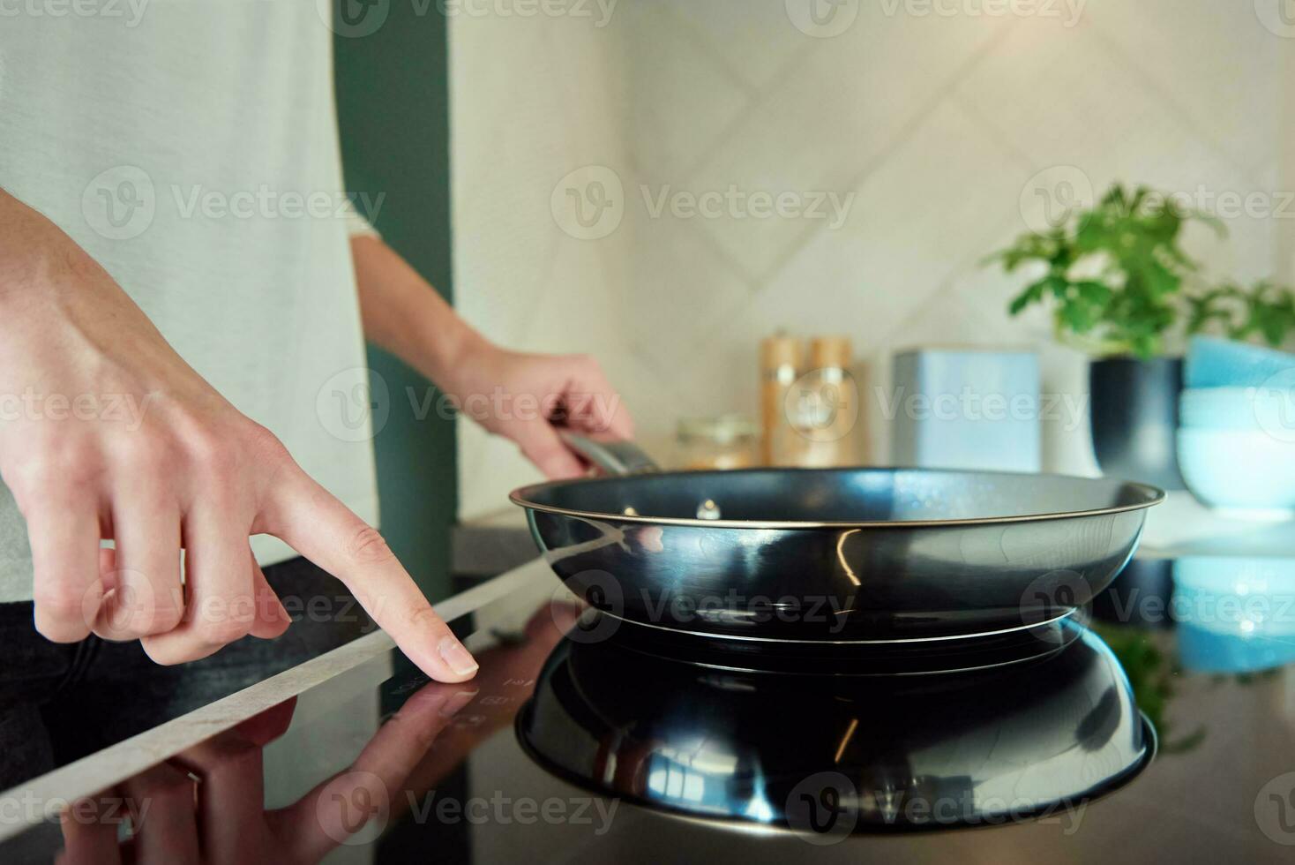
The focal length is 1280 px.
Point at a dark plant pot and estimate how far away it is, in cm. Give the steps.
Position in the image: (1137, 418)
Edge pixels: (1128, 357), (1146, 482)
Size in pixels = sqrt((1146 - 1128)^2 + (482 - 357)^2) = 126 px
True size: about 12.4 cm
Depth = focal length * true size / size in pixels = 1280 * 12.4 / 126 = 126.0 cm
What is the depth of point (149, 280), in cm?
74.3
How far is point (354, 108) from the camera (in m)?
1.124
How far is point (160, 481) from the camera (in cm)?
50.9
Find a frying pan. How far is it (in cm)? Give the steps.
Position in the image: (832, 546)
Edge pixels: (536, 541), (1132, 552)
Size in pixels = sqrt((1132 - 536)^2 + (552 - 541)^2) = 596 px
True size: about 26.1 cm
Depth = focal length * true size / size in pixels = 1280 * 26.1 / 596 = 56.1 cm
